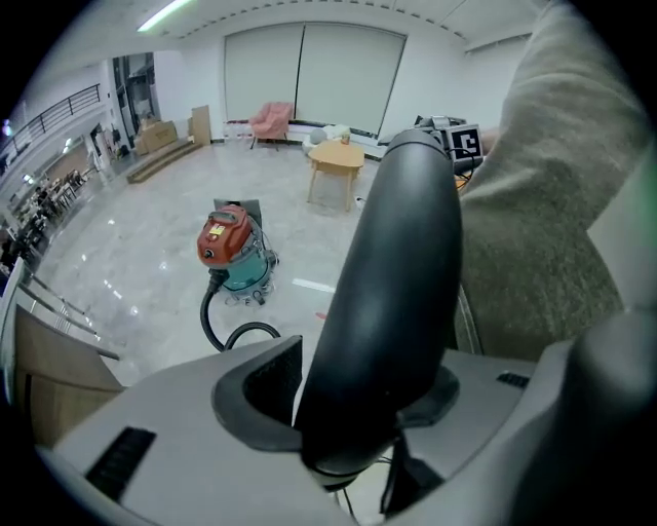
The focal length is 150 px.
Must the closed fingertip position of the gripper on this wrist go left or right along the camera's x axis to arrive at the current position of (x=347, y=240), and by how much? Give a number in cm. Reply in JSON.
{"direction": "right", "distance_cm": 12.1}

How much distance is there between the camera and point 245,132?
237.4cm

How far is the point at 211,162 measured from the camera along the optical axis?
76.79 inches

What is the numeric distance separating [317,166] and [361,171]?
1.349 metres

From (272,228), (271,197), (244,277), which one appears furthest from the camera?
(271,197)

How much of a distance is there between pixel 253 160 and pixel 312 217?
1744mm

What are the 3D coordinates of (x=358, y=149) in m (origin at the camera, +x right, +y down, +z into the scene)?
(0.311, -1.306, 1.547)

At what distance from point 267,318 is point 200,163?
298.5 cm

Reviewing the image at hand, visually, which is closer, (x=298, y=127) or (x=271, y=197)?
(x=271, y=197)

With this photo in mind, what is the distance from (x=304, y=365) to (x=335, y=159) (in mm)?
1511

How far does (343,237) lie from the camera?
126.6cm

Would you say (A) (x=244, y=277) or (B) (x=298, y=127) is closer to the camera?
(A) (x=244, y=277)

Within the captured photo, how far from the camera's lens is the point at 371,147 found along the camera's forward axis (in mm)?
2608

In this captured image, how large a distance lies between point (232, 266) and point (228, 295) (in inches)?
14.19

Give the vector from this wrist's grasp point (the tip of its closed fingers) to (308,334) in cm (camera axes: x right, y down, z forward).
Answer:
(-13.4, 33.7, 68.4)

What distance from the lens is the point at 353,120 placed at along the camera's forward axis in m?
2.371

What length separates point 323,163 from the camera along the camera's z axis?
1170 millimetres

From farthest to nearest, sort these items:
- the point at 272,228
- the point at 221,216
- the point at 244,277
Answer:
the point at 272,228 → the point at 244,277 → the point at 221,216

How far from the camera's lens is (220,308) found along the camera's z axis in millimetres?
793

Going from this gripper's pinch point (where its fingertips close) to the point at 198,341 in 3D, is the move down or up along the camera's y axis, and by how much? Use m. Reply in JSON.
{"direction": "down", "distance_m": 0.386}

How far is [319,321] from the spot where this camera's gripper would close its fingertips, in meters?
0.790

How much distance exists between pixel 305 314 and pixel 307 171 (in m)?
1.937

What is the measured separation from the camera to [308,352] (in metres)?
0.736

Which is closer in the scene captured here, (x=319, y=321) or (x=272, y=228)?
(x=319, y=321)

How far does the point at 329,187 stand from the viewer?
1745 mm

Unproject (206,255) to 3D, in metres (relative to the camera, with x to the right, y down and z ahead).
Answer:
(-0.531, -0.031, 0.556)

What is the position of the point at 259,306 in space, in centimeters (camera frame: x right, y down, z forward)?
(-42.5, 25.9, 84.4)
